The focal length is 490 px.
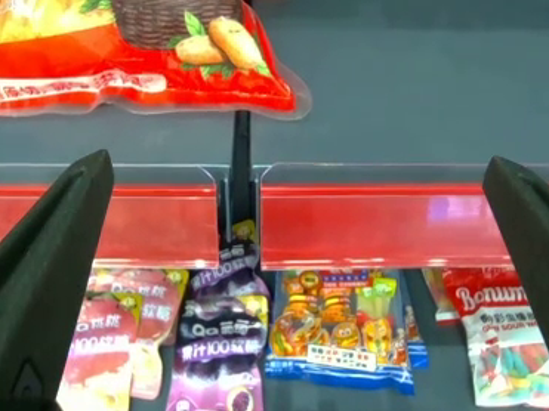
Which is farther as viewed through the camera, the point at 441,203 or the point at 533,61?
the point at 533,61

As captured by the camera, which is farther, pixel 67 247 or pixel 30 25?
pixel 30 25

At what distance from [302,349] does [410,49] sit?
37.7cm

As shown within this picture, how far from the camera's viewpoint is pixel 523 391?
0.542m

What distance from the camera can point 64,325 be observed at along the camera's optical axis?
9.3 centimetres

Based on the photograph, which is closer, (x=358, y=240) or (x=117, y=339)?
(x=358, y=240)

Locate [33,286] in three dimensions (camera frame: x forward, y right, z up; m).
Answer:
(0.080, -0.041, -0.014)

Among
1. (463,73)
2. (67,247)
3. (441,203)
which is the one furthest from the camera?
(463,73)

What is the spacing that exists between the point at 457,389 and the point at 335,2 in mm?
452

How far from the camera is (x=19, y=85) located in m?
0.244

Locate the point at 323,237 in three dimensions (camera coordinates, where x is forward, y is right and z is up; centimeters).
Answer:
(22.2, 2.2, -1.5)

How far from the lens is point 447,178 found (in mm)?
216

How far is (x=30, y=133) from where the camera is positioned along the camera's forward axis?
0.779 feet

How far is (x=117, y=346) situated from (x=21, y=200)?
384 mm

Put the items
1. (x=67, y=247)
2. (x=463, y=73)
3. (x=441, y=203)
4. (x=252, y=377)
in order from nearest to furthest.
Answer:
(x=67, y=247), (x=441, y=203), (x=463, y=73), (x=252, y=377)

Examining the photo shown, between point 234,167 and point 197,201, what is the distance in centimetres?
2.5

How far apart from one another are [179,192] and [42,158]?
0.072 m

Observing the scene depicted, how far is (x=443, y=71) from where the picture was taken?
27.3 cm

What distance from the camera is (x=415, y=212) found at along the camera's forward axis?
21.7 centimetres

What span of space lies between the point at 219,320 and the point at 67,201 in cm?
49.9

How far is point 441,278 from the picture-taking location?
619 millimetres

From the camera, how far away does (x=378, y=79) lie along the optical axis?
267 millimetres

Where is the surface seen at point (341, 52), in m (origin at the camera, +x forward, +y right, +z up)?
(0.284, 0.040, 0.091)
